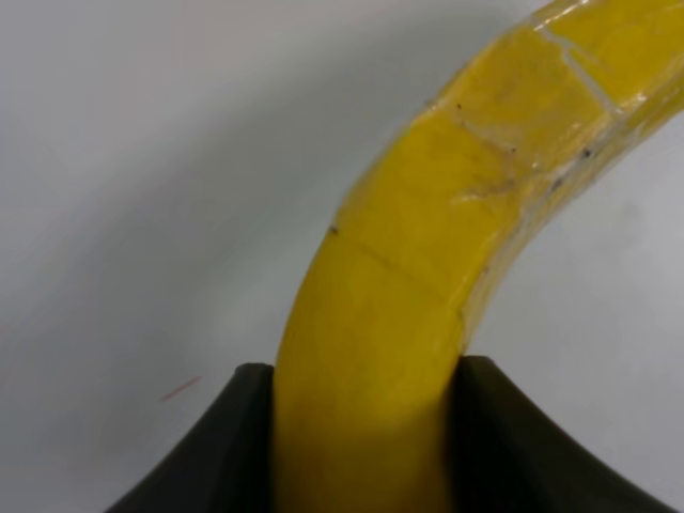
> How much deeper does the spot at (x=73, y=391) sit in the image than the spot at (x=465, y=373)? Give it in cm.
~9.7 cm.
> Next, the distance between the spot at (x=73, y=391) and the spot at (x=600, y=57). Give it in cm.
~17.6 cm.
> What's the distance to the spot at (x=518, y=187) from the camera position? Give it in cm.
~10.6 cm.
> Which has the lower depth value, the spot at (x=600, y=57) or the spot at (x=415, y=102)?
The spot at (x=600, y=57).
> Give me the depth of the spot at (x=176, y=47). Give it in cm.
~21.1 cm.
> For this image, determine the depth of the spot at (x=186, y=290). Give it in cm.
~20.8 cm.
